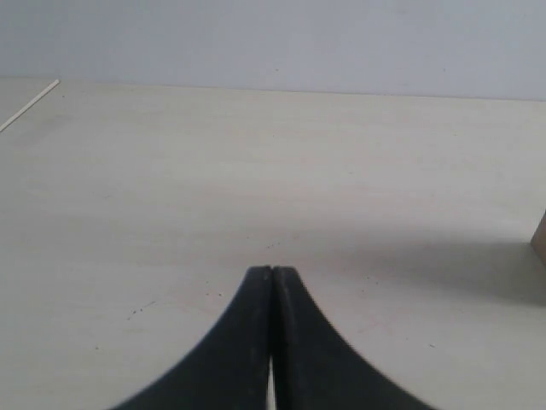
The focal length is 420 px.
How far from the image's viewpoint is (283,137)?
0.55 metres

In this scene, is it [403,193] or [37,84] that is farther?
[37,84]

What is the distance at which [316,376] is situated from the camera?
6.7 centimetres

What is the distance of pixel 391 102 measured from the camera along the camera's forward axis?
25.32 inches

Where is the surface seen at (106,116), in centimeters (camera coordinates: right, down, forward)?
(-22.8, -9.6, 58.4)

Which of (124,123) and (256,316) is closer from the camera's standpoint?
(256,316)

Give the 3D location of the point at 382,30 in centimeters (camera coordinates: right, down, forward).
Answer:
(16.0, -22.4, 60.8)

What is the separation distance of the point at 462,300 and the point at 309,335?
0.30 metres

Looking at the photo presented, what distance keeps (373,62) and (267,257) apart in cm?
39.8

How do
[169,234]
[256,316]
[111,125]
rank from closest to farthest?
[256,316], [169,234], [111,125]

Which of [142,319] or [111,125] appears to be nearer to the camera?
[142,319]

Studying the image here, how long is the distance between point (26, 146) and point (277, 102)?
13.31 inches

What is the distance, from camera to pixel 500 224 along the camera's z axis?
414 mm

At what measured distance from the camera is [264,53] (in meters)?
0.64

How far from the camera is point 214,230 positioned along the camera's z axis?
1.302 feet

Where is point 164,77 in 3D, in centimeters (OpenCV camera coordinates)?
(-17.1, -17.3, 67.2)

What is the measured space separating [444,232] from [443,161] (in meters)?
0.13

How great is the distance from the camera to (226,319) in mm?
87

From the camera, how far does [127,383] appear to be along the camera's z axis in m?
0.28

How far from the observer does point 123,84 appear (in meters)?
0.68

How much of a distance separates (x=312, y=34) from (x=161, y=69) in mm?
241

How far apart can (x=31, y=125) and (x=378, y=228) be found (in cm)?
46.3

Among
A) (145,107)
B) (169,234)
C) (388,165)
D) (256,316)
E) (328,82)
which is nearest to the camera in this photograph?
(256,316)
